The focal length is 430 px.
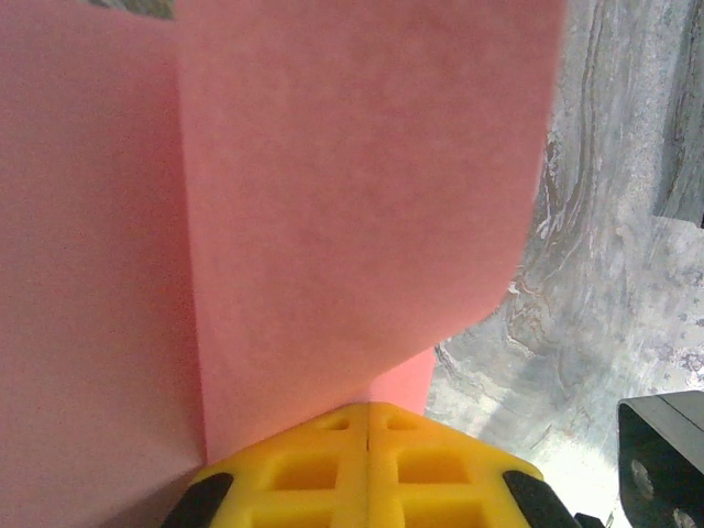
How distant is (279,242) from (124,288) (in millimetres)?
23

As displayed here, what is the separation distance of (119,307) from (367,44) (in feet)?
0.16

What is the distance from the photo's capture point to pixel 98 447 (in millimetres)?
57

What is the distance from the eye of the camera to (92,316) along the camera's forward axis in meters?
0.05

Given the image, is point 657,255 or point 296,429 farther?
point 657,255

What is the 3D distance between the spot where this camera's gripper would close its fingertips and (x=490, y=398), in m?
0.07

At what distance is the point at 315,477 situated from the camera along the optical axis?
2.79 inches

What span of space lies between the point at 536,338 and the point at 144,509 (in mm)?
138

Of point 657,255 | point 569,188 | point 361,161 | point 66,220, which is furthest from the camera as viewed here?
point 657,255

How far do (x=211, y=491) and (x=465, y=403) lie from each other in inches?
3.55

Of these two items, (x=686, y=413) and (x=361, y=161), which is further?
(x=686, y=413)

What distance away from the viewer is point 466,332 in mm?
118

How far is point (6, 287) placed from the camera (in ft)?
0.14

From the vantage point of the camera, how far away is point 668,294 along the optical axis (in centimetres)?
37.3

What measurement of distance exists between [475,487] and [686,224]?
0.38m

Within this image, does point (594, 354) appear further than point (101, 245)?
Yes

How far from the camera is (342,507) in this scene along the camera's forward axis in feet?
0.18

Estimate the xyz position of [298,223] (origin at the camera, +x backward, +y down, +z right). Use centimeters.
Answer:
(-6.9, -0.7, -0.9)

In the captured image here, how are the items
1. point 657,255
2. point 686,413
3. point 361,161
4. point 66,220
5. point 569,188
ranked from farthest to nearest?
point 657,255 > point 569,188 > point 686,413 > point 361,161 > point 66,220

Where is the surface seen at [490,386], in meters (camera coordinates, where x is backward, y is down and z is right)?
(-0.141, 0.040, 0.044)

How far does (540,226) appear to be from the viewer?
13.3 cm

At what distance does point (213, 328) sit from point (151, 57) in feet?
0.13

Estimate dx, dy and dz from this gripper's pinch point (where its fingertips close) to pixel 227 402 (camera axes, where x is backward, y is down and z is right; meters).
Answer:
(0.021, -0.012, -0.023)

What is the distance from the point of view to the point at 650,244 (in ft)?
0.85

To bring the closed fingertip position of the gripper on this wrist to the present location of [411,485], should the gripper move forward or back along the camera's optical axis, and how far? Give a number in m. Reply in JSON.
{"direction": "back", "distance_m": 0.033}

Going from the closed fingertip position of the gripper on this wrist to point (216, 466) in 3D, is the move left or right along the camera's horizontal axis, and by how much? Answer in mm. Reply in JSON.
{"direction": "left", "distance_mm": 23}

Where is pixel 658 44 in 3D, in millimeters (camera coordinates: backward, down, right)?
(-164, -85, 116)
